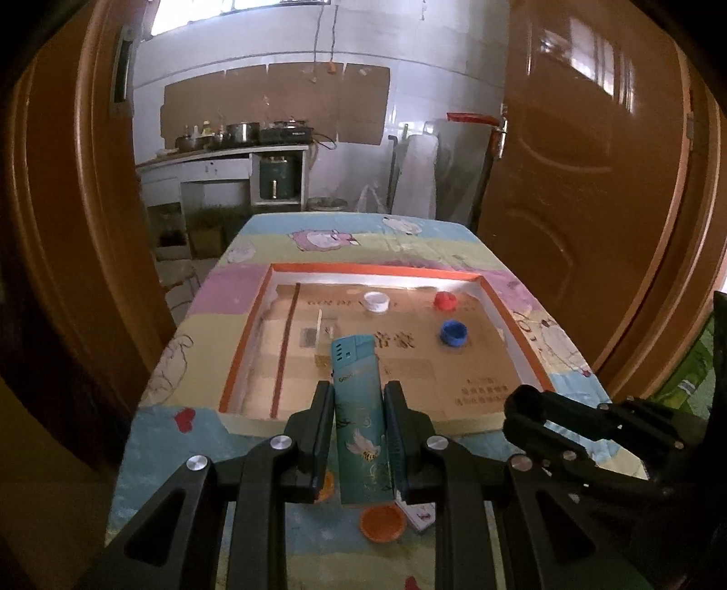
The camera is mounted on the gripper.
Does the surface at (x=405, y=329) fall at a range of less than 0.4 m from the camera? yes
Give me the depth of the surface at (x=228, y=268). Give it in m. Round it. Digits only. 0.39
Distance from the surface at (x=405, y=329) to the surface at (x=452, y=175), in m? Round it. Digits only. 1.55
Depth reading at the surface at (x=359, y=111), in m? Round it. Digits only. 1.64
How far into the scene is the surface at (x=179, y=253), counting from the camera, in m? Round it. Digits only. 1.68
